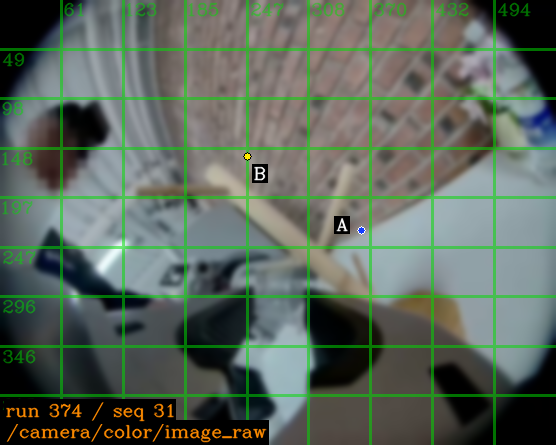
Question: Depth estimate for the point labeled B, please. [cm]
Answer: around 59.8 centimeters

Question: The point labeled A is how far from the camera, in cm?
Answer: around 48.4 centimeters

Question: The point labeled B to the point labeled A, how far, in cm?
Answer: around 62.5 centimeters

